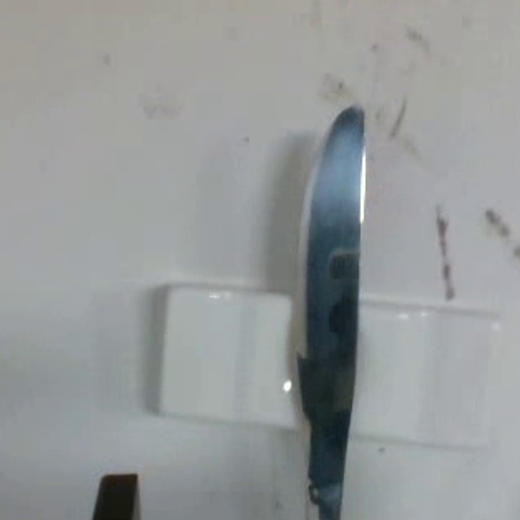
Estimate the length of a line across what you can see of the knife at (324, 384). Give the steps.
Physical size ≈ 1.6 cm
Edge pixels: (300, 383), (353, 386)
Size in pixels = √((353 - 300)² + (386 - 383)²) = 53 px
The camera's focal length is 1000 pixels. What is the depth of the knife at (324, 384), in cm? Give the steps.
Depth = focal length · physical size / size in pixels = 1000 · 1.6 / 53 = 30.2 cm
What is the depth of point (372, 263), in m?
0.32
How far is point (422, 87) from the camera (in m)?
0.32
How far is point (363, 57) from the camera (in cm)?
32.1
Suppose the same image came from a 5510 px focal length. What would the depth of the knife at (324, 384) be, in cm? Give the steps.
Depth = focal length · physical size / size in pixels = 5510 · 1.6 / 53 = 166.3 cm
